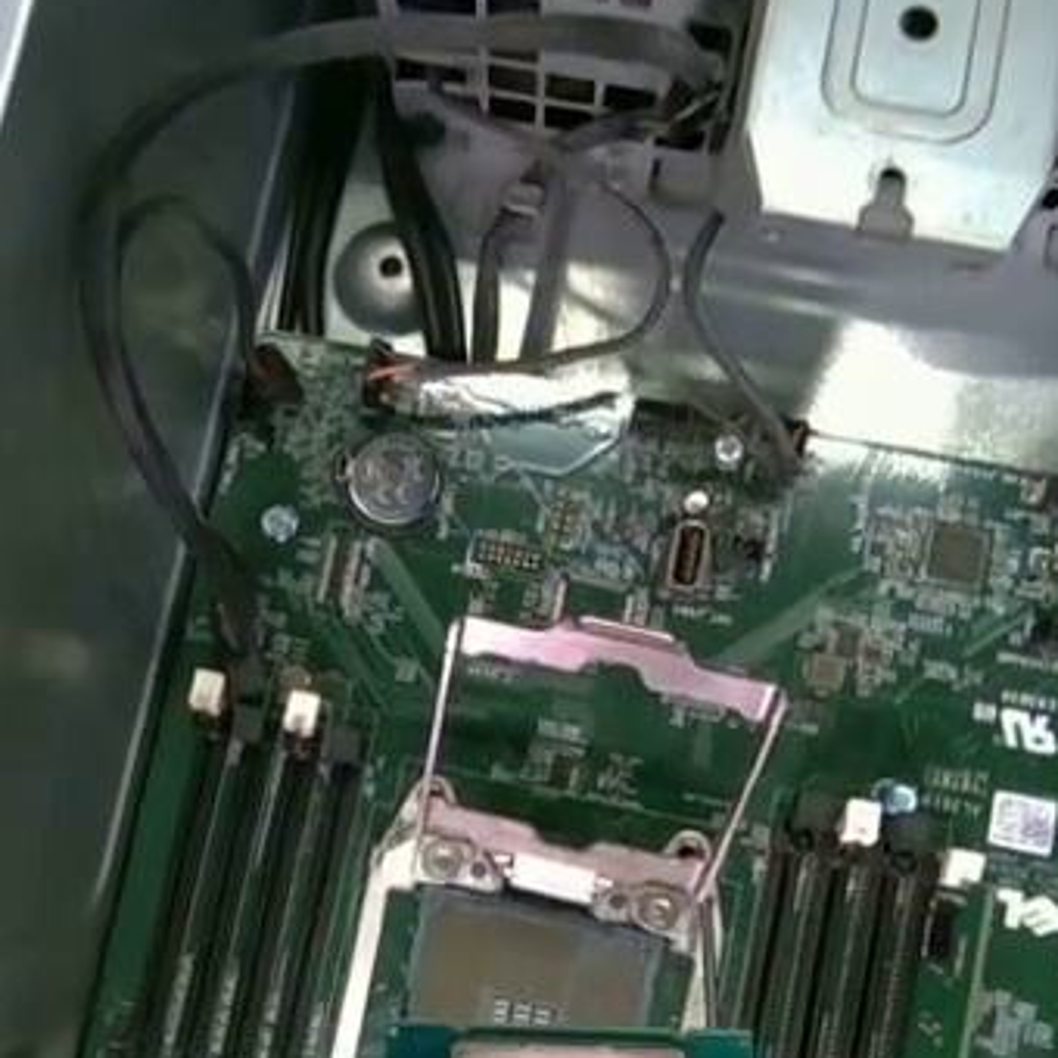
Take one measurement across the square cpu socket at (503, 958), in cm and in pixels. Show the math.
Real span ≈ 5.3 cm
Endpoints: (409, 958), (661, 958)
Apparent span = 661 - 409 = 252 px
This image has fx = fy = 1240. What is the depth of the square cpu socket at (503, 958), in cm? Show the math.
Distance from the camera = focal length · real span / apparent span = 1240 · 5.3 / 252 = 26.1 cm
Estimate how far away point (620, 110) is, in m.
0.256
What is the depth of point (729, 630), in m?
0.268
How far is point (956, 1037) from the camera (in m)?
0.260
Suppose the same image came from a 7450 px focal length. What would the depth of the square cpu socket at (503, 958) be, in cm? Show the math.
Distance from the camera = focal length · real span / apparent span = 7450 · 5.3 / 252 = 156.7 cm
